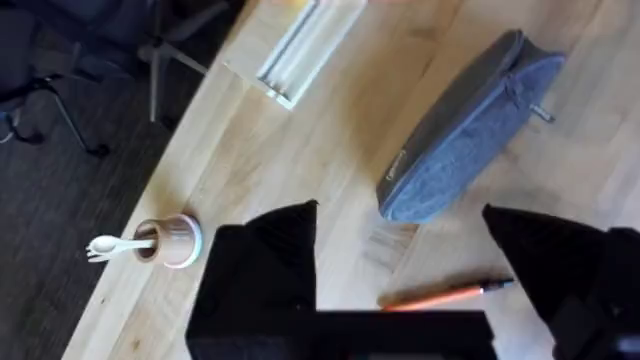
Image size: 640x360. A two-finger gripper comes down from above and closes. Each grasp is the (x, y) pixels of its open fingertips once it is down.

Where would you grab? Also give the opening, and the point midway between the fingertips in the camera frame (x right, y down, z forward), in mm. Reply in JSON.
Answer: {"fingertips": [[126, 219], [140, 265]], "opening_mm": 72, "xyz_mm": [-263, 84, 522]}

